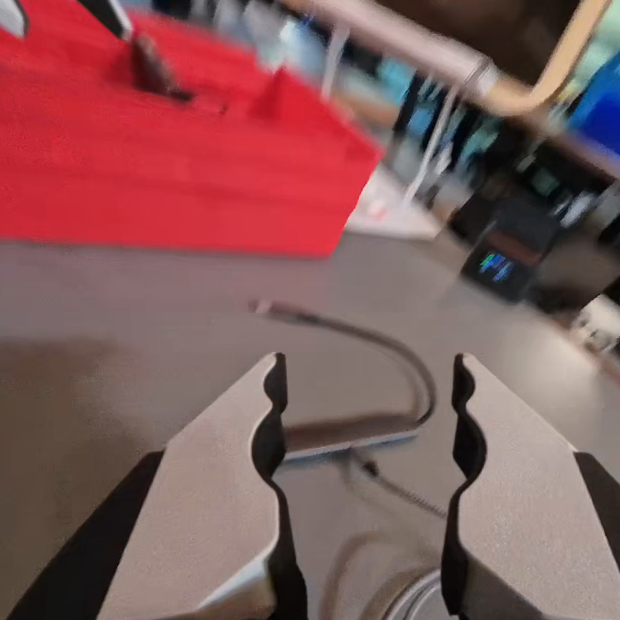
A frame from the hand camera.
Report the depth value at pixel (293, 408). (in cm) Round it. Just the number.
26
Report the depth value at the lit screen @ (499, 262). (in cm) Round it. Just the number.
46
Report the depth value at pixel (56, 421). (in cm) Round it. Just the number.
22
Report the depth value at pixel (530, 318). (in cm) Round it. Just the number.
46
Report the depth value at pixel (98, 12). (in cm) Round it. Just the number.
19
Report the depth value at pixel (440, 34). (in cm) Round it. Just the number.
49
